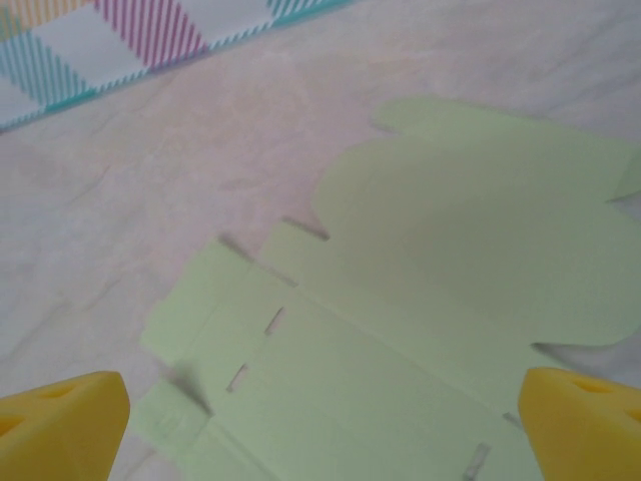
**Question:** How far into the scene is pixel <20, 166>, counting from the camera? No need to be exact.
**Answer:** about 48 cm

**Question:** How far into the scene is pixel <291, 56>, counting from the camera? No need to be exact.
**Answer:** about 39 cm

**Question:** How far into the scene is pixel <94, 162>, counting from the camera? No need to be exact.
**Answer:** about 43 cm

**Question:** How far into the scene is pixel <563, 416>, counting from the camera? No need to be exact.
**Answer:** about 8 cm

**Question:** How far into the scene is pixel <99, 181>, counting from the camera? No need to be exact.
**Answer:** about 41 cm

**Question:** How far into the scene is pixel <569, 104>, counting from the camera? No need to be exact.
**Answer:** about 27 cm

